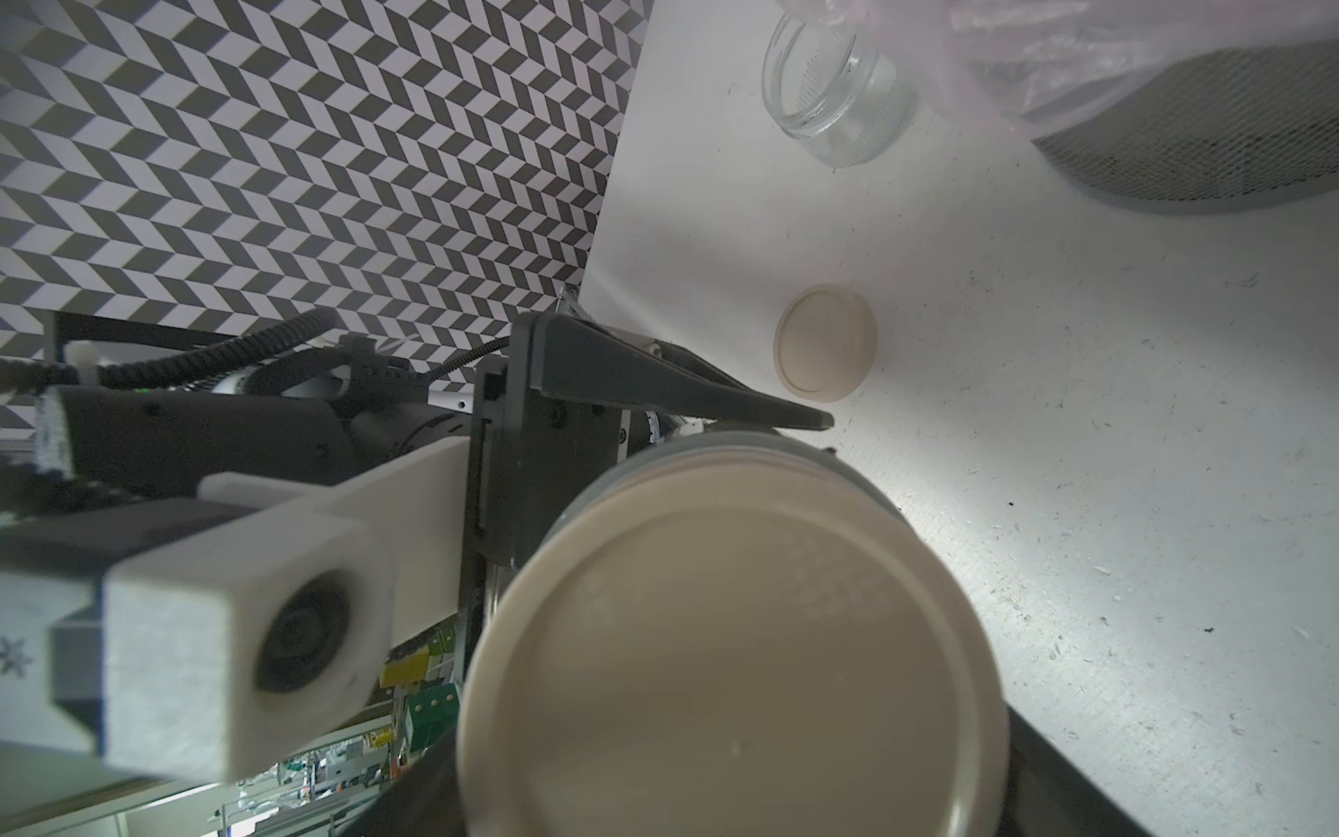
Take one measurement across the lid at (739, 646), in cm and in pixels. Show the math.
Actual size ≈ 6.9 cm
Edges: (478, 646), (988, 646)
Size in pixels = 988 − 478 = 510 px
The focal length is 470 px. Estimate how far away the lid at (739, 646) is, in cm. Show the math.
Depth = focal length × actual size ÷ size in pixels = 470 × 6.9 ÷ 510 = 6.4 cm
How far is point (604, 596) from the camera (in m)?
0.064
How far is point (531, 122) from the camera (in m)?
0.566
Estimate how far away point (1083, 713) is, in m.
0.236
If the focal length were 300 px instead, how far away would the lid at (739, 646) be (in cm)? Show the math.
Depth = focal length × actual size ÷ size in pixels = 300 × 6.9 ÷ 510 = 4.1 cm
